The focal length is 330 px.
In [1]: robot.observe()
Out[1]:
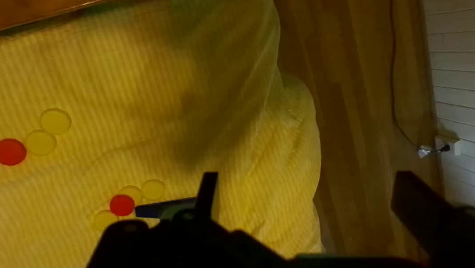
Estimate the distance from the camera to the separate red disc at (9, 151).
395 millimeters
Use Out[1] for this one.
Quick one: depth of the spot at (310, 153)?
540 millimeters
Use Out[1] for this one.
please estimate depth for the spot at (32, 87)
385 millimeters
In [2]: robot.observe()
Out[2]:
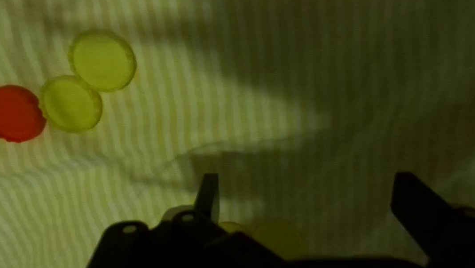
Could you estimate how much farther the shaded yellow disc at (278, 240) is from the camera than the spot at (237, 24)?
38 millimeters
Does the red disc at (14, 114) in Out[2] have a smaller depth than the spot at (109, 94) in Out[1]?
Yes
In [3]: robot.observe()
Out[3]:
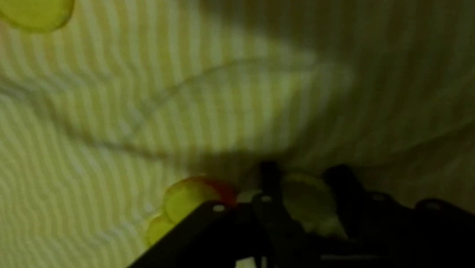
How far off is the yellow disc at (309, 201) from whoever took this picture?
150 millimeters
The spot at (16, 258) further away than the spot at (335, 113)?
Yes
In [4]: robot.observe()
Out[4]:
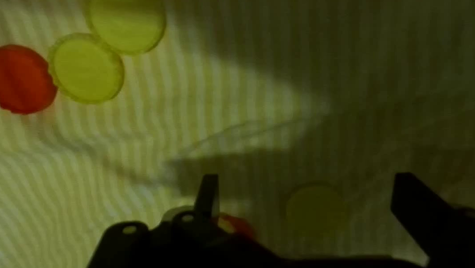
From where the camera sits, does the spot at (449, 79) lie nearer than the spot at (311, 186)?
Yes
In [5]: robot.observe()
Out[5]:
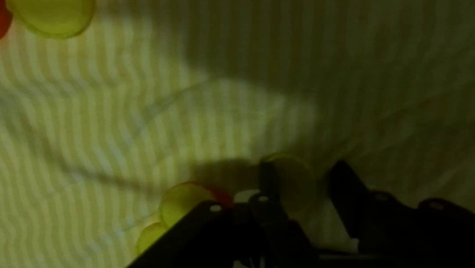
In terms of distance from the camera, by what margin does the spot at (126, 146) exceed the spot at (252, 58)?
24 millimeters
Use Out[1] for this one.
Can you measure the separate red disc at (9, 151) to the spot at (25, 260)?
152 millimeters
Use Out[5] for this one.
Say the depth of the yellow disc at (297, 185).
158 millimeters
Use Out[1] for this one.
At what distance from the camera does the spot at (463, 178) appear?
1548 millimeters
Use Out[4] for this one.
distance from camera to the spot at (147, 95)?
161 millimeters
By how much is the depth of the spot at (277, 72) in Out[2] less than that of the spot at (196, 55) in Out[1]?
246 millimeters
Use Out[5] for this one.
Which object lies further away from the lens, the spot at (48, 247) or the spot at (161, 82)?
The spot at (48, 247)
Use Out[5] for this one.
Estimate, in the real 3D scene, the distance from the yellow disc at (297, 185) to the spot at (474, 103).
83 millimeters
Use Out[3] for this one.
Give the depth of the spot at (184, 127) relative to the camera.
147 millimeters
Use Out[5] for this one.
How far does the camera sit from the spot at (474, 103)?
134 millimeters
